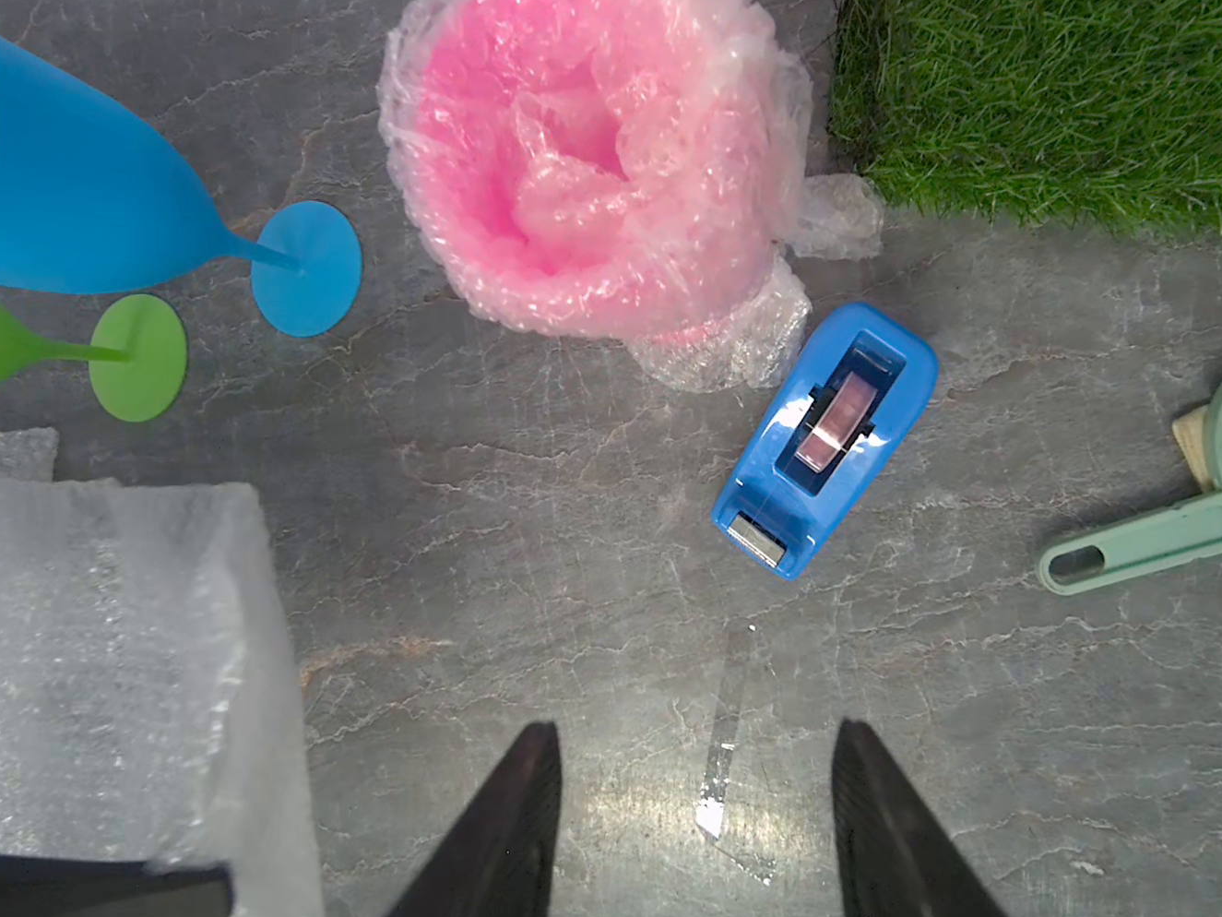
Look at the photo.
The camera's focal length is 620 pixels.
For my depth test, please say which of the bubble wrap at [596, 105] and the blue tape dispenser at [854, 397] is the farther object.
the blue tape dispenser
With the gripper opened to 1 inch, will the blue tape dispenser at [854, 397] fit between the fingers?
no
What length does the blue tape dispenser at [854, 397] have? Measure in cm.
10.9 centimeters
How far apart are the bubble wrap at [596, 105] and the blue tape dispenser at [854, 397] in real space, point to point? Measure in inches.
5.5 inches
